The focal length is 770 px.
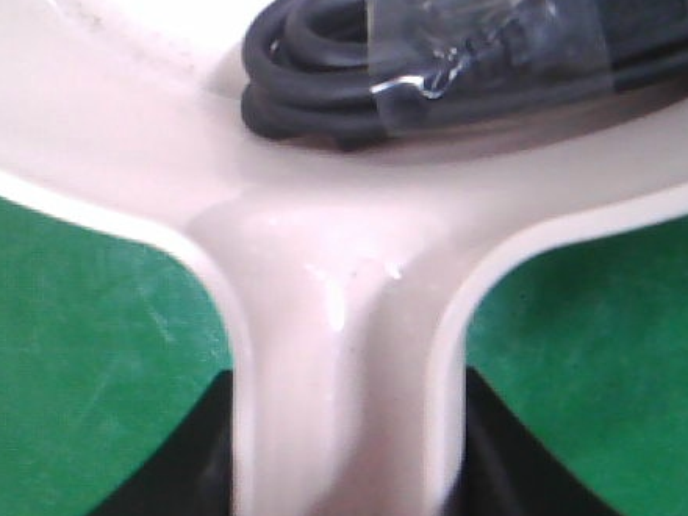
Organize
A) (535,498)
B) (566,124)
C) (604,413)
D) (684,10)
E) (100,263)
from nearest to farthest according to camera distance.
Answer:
(535,498) < (684,10) < (566,124) < (604,413) < (100,263)

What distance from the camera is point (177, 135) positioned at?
153mm

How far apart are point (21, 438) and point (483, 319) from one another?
0.475 feet

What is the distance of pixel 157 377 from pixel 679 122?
0.15 metres

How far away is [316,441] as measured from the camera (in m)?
0.09

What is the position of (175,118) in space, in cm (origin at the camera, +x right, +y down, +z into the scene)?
(-3.4, -2.9, 15.7)

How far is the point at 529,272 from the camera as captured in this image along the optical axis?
18.0 centimetres

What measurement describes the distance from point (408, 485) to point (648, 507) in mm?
133

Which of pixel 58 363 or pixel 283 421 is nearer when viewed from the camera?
pixel 283 421

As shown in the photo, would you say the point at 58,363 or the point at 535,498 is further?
the point at 58,363

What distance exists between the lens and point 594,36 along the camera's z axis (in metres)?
0.12

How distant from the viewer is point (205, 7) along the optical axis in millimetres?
164

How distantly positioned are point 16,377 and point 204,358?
0.06 metres

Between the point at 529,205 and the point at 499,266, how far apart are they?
2.0cm

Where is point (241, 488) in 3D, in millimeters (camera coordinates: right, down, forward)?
(-12, 26, 88)

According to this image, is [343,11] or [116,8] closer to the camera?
[343,11]

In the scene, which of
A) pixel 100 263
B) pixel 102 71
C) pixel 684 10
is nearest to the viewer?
pixel 684 10

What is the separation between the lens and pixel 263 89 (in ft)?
0.48

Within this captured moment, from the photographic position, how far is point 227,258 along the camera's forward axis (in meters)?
0.11

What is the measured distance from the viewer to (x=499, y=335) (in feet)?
0.61

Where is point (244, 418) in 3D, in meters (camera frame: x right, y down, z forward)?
(-0.012, 0.020, 0.098)

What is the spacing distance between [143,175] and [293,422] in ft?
0.20

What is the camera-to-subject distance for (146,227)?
112 mm
